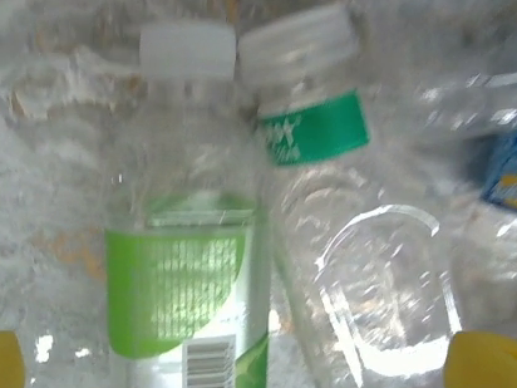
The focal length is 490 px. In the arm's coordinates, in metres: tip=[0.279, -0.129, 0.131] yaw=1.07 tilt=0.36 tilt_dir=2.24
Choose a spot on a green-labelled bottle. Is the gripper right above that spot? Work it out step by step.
Green-labelled bottle: pixel (185, 337)
Spot straight below the gripper: (204, 267)
Gap right in the image ~ -0.006 m
Gap up in the image ~ -0.022 m
Image right, in the arm's axes = (cos(yaw), sin(yaw)) = (cos(1.07), sin(1.07)) = (0.480, 0.877)
Image up, in the arm's axes = (-sin(yaw), cos(yaw)) = (-0.877, 0.480)
Move = gap right * image right + gap up * image up = -0.006 * (0.480, 0.877) + (-0.022) * (-0.877, 0.480) = (0.016, -0.016) m
Target = tip + move = (0.279, -0.129) + (0.016, -0.016) = (0.295, -0.145) m
Length of the move = sqrt(0.016**2 + (-0.016)**2) = 0.023 m
Lined up (within 0.02 m)? 0.023 >= 0.02, so no
